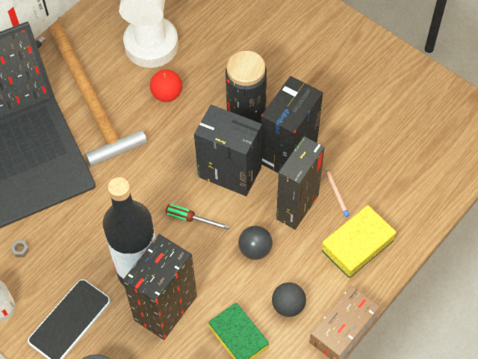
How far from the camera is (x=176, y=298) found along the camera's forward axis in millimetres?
1579

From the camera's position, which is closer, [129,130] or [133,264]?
[133,264]

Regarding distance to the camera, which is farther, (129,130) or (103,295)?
(129,130)

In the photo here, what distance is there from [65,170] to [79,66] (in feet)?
0.721

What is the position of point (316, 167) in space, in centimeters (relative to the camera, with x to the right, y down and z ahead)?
(12.7, -2.0, 163.7)

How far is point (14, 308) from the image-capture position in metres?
1.666

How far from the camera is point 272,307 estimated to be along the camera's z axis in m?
1.668

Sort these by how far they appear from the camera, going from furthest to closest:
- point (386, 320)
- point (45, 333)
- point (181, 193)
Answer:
1. point (386, 320)
2. point (181, 193)
3. point (45, 333)

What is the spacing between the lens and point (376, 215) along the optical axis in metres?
1.710

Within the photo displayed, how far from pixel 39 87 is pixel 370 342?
1.208 m

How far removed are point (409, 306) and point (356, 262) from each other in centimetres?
103.7

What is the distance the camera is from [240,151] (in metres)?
1.641

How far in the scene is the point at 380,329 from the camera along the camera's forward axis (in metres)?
2.622

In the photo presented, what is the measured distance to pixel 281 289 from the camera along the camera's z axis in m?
1.627

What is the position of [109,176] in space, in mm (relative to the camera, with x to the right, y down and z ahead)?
(-233, -6, 1793)

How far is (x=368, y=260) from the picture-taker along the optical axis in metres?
1.696

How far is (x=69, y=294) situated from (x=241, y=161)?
36.5 centimetres
